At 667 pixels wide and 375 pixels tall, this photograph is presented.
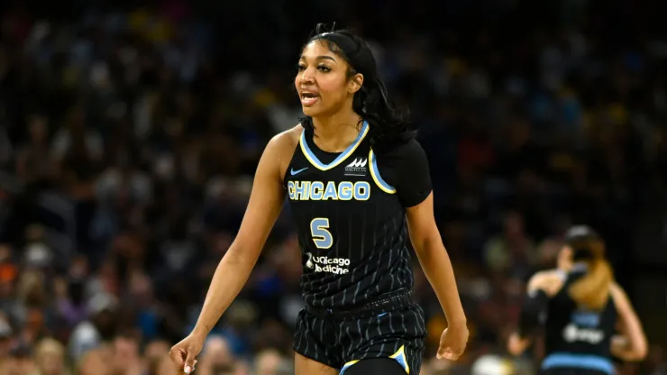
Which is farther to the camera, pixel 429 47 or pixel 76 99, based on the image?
pixel 429 47

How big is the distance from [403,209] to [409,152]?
0.25m

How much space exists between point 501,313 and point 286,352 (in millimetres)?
3605

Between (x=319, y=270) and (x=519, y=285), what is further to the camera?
(x=519, y=285)

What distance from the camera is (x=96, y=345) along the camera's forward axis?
1708cm

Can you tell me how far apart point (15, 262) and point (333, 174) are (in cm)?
1078

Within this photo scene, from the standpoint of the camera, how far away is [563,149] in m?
25.4

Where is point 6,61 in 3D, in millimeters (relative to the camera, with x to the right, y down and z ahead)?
(-3541, -1363, 24047)

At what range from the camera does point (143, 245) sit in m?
20.7

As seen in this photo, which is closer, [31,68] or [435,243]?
[435,243]

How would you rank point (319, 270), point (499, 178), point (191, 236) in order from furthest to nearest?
point (499, 178)
point (191, 236)
point (319, 270)

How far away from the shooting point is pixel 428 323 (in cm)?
2081

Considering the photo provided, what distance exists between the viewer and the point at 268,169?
9.05 m

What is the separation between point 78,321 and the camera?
18.4 metres

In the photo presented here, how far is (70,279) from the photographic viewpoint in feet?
61.7

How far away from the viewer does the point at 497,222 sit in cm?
2378

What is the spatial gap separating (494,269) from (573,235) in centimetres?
896

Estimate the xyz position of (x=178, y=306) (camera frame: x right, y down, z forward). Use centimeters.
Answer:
(-139, 106, 1978)

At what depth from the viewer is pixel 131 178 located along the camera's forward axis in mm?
21719

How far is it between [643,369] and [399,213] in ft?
37.2

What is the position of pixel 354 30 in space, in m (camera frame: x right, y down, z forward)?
(0.09, -0.65, 9.22)

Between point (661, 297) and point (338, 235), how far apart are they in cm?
1535

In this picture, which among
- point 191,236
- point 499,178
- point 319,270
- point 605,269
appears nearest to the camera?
point 319,270
